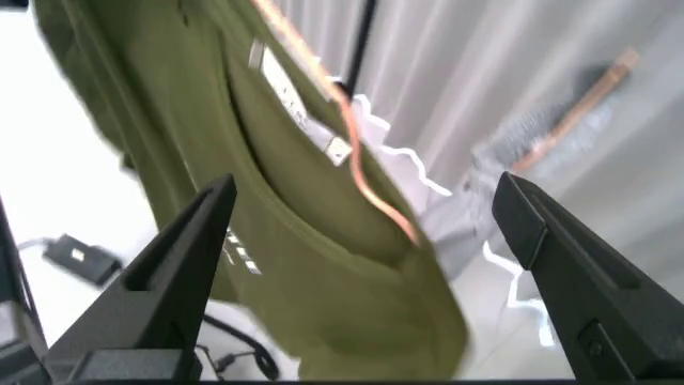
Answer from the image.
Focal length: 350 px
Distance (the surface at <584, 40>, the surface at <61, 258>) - 1.587 m
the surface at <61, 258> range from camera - 1.075 m
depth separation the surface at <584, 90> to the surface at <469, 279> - 0.973 m
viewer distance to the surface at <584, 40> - 0.828 m
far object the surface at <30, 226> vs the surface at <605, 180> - The surface at <30, 226>
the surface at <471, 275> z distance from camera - 1.364 m
